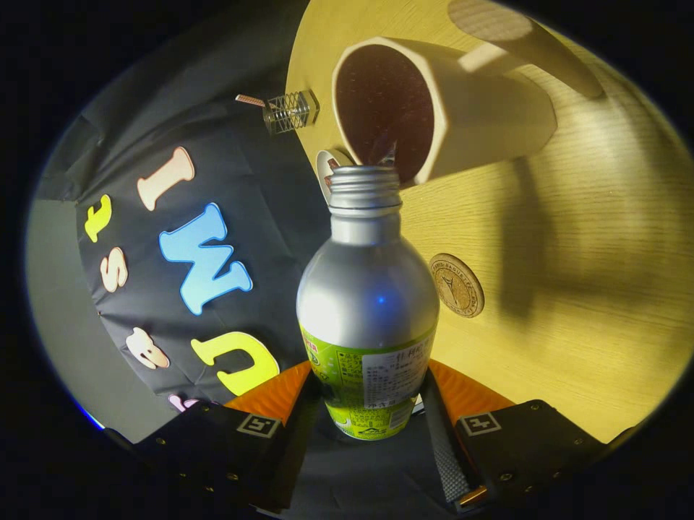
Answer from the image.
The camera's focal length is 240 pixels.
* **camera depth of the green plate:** Can't see any green plate
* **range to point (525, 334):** 202mm
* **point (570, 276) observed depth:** 127mm
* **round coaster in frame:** True
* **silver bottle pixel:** (368, 289)
